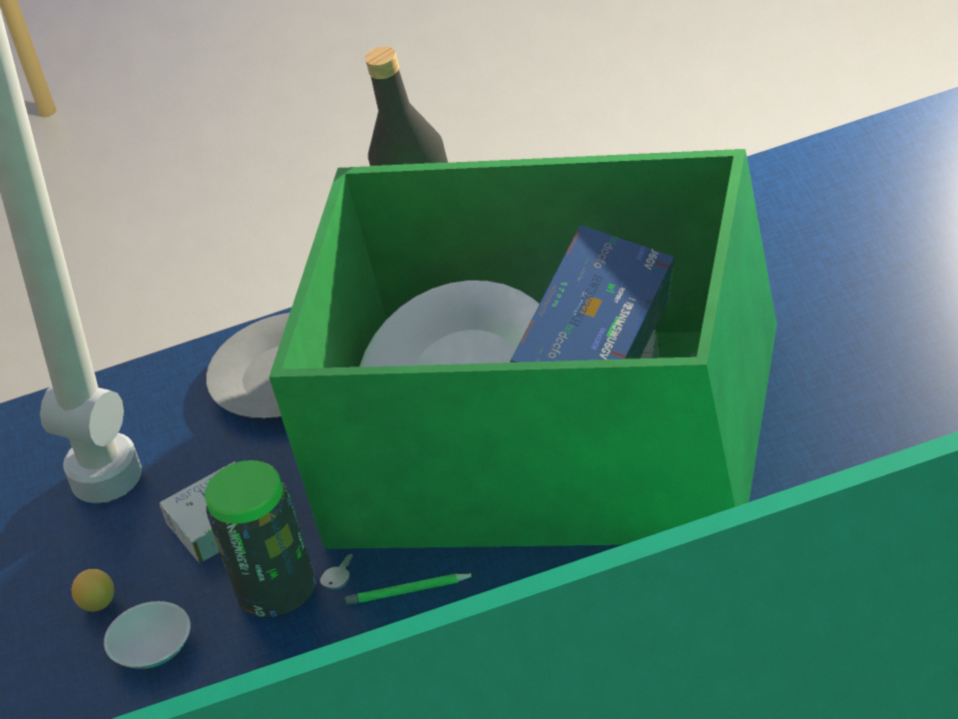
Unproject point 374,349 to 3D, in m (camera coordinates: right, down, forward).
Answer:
(-0.100, -0.010, 2.991)

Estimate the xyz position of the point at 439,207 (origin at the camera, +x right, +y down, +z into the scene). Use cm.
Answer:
(-3.8, -14.7, 302.4)

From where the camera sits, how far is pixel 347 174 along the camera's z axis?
3.016 metres

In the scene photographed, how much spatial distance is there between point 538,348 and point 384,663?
19.70 inches

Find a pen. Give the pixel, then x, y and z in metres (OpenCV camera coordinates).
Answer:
[405,588], at (-0.068, 0.211, 2.879)

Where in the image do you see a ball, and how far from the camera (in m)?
(93, 590), 2.922 m

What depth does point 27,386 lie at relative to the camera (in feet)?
14.334

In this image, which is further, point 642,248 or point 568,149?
point 568,149

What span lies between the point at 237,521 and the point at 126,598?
199 millimetres

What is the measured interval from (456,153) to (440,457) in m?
1.782

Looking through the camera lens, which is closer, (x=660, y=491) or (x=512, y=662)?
(x=512, y=662)

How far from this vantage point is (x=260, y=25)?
16.184ft

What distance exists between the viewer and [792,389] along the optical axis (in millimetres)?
2989

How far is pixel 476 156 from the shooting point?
456.5 centimetres

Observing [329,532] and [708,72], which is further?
[708,72]

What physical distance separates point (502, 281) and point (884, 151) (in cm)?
44.9

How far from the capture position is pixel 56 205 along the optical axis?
467.9 cm

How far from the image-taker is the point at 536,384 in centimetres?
275.8

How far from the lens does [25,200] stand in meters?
2.865
